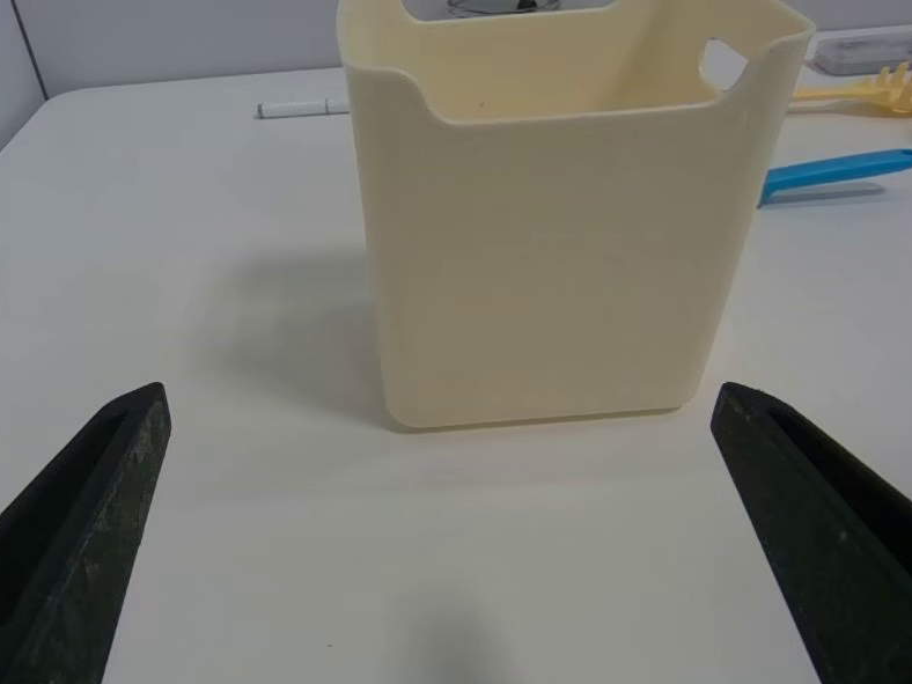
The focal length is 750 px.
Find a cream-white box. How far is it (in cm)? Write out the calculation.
Position in the image: (554, 233)
Edge pixels: (363, 215), (754, 215)
Apparent size = 754 - 363 = 391 px
True size ≈ 11.5 cm
Depth = focal length * true size / apparent size = 750 * 11.5 / 391 = 22.1 cm
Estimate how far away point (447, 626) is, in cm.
21.1
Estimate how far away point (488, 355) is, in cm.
24.9
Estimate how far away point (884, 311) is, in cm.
30.2
